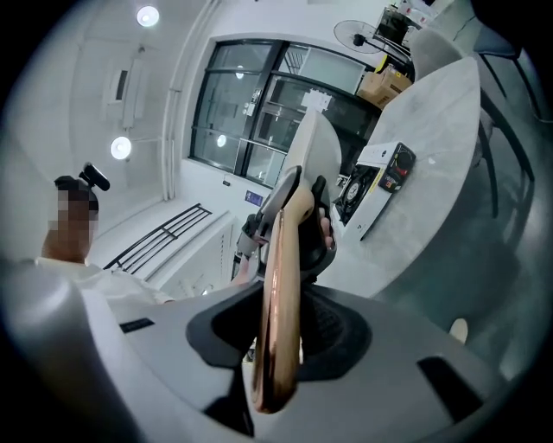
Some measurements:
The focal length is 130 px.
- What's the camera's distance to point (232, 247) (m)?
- about 4.09 m
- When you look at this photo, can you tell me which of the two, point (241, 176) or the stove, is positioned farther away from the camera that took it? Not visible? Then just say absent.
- point (241, 176)
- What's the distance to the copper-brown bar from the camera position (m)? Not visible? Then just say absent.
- about 0.08 m
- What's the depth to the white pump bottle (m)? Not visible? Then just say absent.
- absent
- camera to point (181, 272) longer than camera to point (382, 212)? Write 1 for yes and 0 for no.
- 1
